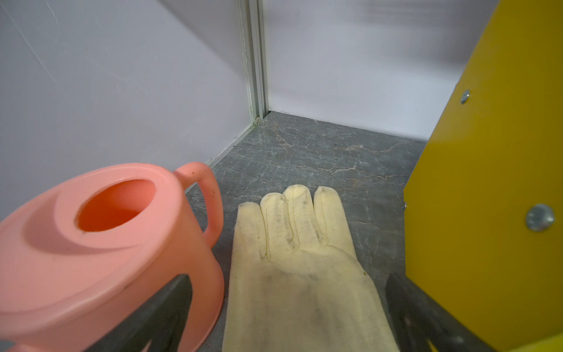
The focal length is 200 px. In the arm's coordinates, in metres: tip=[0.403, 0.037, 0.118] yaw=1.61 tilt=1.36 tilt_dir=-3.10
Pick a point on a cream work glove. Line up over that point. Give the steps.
Cream work glove: at (303, 298)
Spot straight below the gripper: (283, 347)
Error right in the picture: about 0.018 m
Error up in the picture: about 0.031 m
Picture right, in the arm's axes = (cos(yaw), sin(yaw)) = (cos(1.61), sin(1.61)) = (-0.039, 0.999)
Picture up, in the arm's axes = (-sin(yaw), cos(yaw)) = (-0.999, -0.039)
Move = error right * picture right + error up * picture up = 0.018 * (-0.039, 0.999) + 0.031 * (-0.999, -0.039) = (-0.032, 0.017) m
Target = tip + move = (0.403, 0.037) + (-0.032, 0.017) = (0.371, 0.054) m
Length of the move = sqrt((-0.032)^2 + 0.017^2) = 0.036 m
Lined up before moving (within 0.02 m)? 0.036 >= 0.02, so no
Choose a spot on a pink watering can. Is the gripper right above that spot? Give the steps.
Pink watering can: at (102, 238)
Spot straight below the gripper: (283, 347)
Error right in the picture: about -0.091 m
Error up in the picture: about 0.018 m
Picture right, in the arm's axes = (cos(yaw), sin(yaw)) = (cos(1.61), sin(1.61)) = (-0.039, 0.999)
Picture up, in the arm's axes = (-sin(yaw), cos(yaw)) = (-0.999, -0.039)
Move = error right * picture right + error up * picture up = -0.091 * (-0.039, 0.999) + 0.018 * (-0.999, -0.039) = (-0.014, -0.092) m
Target = tip + move = (0.403, 0.037) + (-0.014, -0.092) = (0.389, -0.055) m
Length of the move = sqrt((-0.014)^2 + (-0.092)^2) = 0.093 m
Lined up (within 0.02 m)? 0.093 >= 0.02, so no
